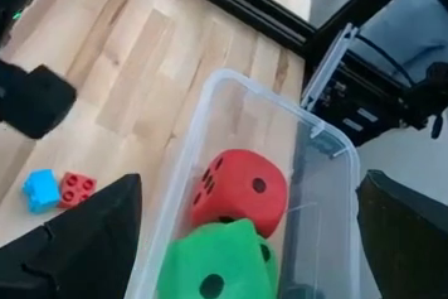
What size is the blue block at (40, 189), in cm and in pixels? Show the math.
Actual size ~ 3.6 cm
Opposite edges: (35, 172), (47, 209)
Size in the image = sqrt((47 - 35)**2 + (209 - 172)**2) = 39 px
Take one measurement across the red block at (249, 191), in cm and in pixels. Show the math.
Actual size ~ 10.2 cm
Opposite edges: (197, 184), (286, 197)
Size in the image = sqrt((286 - 197)**2 + (197 - 184)**2) = 90 px
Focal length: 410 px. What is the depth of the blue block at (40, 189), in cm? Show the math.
Distance from the camera = focal length * actual size / size in the image = 410 * 3.6 / 39 = 37.8 cm
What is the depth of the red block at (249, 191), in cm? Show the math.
Distance from the camera = focal length * actual size / size in the image = 410 * 10.2 / 90 = 46.5 cm
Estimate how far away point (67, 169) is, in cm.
42.7
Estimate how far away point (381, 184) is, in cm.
9.4
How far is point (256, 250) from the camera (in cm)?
30.7
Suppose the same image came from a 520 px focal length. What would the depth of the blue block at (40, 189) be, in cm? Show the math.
Distance from the camera = focal length * actual size / size in the image = 520 * 3.6 / 39 = 48.0 cm
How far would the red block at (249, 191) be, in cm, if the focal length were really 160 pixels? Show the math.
Distance from the camera = focal length * actual size / size in the image = 160 * 10.2 / 90 = 18.1 cm
